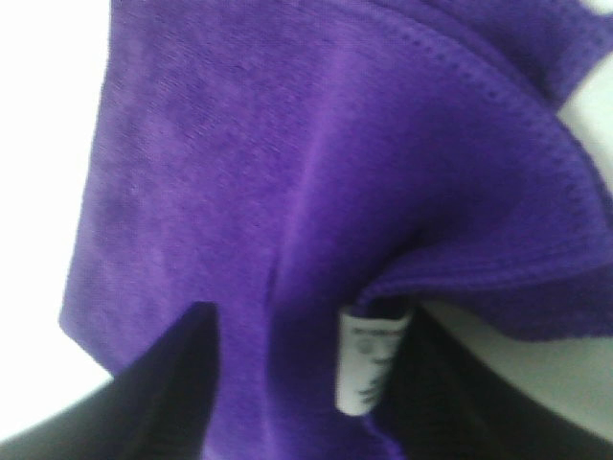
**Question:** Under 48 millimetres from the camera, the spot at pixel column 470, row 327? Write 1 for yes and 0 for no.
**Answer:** 0

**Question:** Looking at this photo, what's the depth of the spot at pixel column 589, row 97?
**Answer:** Around 82 millimetres.

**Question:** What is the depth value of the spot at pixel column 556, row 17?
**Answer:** Around 81 millimetres.

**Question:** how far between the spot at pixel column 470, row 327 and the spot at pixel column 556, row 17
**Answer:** Around 61 millimetres.

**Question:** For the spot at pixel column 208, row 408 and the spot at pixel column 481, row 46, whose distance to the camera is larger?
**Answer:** The spot at pixel column 208, row 408.

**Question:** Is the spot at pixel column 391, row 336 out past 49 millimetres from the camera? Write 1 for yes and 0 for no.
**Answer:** 1

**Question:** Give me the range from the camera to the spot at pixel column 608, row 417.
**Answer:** Around 90 millimetres.

